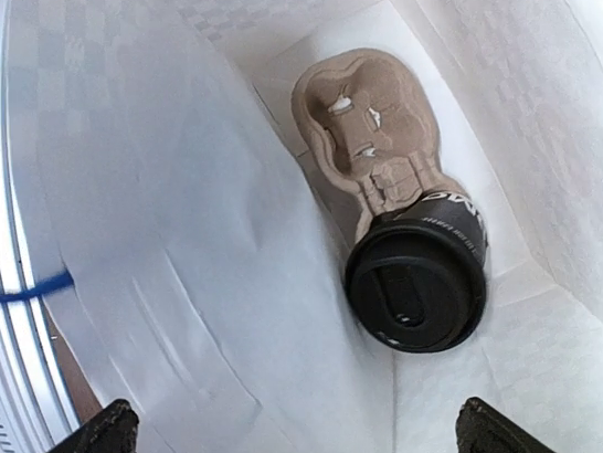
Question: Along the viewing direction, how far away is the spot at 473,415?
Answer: 8.6 cm

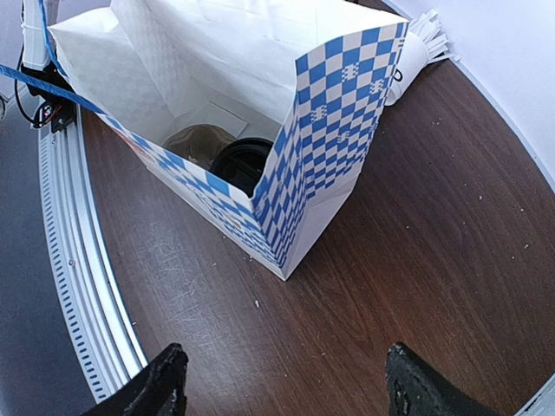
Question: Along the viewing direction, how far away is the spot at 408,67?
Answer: 38.2 cm

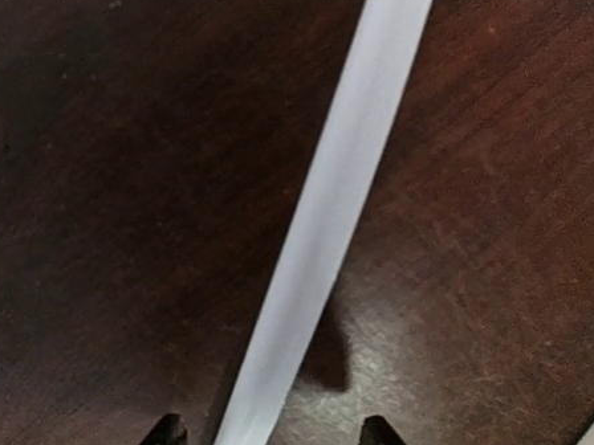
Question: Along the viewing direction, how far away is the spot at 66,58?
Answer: 7.4 cm

